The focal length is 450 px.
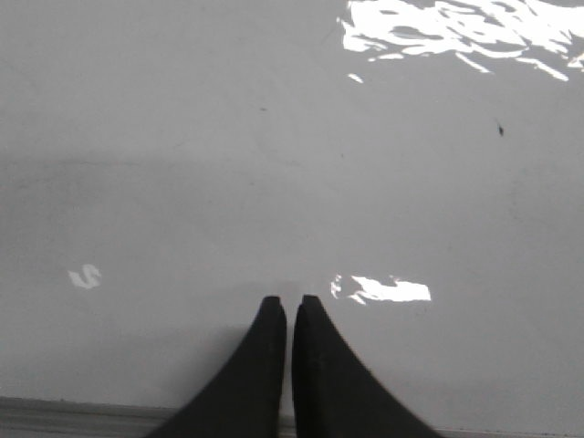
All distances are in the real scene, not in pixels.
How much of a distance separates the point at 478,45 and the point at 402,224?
6.6cm

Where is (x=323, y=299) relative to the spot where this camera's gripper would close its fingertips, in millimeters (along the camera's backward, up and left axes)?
(-28, 1, -10)

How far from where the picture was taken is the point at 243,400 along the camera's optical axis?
0.229 ft

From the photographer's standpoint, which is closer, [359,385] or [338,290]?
[359,385]

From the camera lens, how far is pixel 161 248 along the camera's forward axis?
14.5 centimetres

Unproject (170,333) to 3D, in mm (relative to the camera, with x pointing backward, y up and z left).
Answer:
(-143, -42, 39)

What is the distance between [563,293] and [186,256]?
120 mm

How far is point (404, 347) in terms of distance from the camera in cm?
14.2

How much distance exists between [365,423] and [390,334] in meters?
0.081

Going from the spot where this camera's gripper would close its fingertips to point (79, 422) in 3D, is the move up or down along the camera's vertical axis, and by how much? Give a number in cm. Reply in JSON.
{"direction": "down", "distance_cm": 3.5}

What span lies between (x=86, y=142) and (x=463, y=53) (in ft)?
0.419

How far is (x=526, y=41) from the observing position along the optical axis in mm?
151

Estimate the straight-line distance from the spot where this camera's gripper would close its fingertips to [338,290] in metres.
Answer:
0.032

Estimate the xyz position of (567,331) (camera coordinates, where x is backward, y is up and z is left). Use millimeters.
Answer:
(-142, -41, -86)

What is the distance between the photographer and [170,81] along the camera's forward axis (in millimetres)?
150

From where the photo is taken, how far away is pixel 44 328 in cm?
14.4

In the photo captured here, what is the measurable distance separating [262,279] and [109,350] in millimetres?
53

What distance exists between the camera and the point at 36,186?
5.79 inches

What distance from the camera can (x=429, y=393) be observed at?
141 mm

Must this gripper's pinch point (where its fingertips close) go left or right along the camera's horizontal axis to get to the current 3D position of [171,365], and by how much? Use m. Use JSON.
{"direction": "left", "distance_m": 0.038}

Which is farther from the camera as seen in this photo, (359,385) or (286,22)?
(286,22)

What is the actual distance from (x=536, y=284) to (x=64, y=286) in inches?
5.88

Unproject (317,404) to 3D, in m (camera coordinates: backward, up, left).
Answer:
(-0.070, -0.032, -0.004)

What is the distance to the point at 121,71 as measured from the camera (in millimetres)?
150
